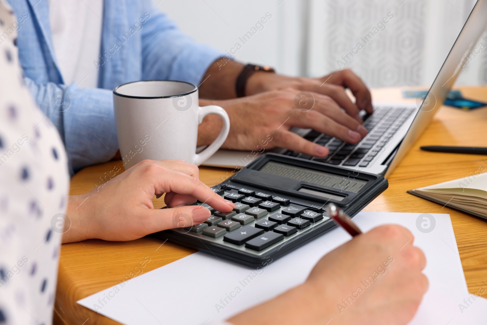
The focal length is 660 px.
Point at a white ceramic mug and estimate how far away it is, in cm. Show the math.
Location: (162, 121)
Endpoints: (114, 111), (227, 134)
Span in pixels = sqrt((227 - 114)^2 + (134 - 111)^2) = 115 px
Actual span: about 11.7 cm
Depth = focal length * actual span / span in pixels = 660 * 11.7 / 115 = 67.1 cm
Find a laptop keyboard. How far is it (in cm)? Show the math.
Location: (367, 145)
Endpoints: (284, 154), (413, 111)
Span in pixels = sqrt((413 - 284)^2 + (154 - 111)^2) = 136 px
Actual span: about 15.9 cm
Depth = focal length * actual span / span in pixels = 660 * 15.9 / 136 = 77.2 cm
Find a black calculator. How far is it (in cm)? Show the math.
Location: (277, 208)
Endpoints: (159, 237), (379, 175)
Span in pixels = sqrt((379 - 159)^2 + (237 - 175)^2) = 229 px
Actual span: about 20.5 cm
Depth = focal length * actual span / span in pixels = 660 * 20.5 / 229 = 59.1 cm
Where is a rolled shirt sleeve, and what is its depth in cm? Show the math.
Location: (80, 121)
Endpoints: (27, 78), (110, 159)
Span in pixels = sqrt((110 - 27)^2 + (159 - 78)^2) = 116 px
Actual span: about 12.9 cm
Depth = focal length * actual span / span in pixels = 660 * 12.9 / 116 = 73.4 cm
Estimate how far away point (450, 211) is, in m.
0.620
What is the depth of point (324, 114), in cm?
78.5
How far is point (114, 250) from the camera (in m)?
0.569
